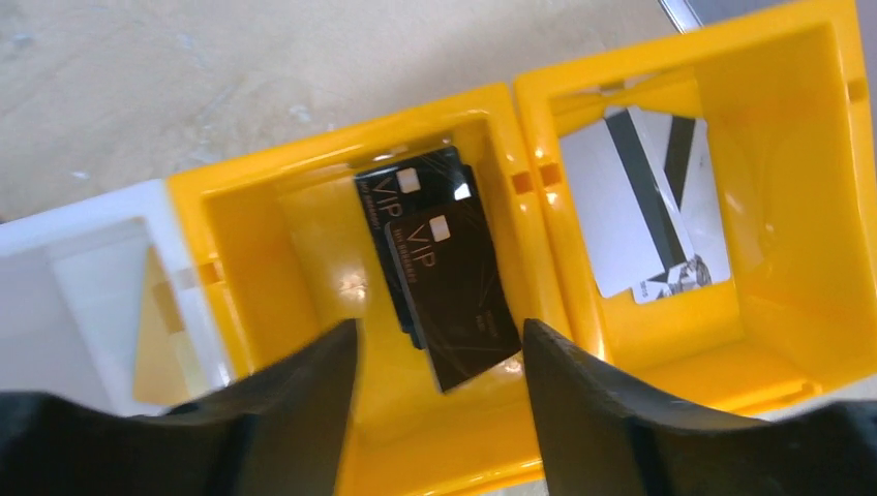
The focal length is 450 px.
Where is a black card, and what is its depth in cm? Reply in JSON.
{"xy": [440, 238], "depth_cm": 21.9}
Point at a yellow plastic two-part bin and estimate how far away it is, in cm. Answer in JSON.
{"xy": [750, 343], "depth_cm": 24.4}
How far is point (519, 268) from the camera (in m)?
0.172
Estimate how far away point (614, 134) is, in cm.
22.8
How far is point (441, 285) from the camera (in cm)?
21.9
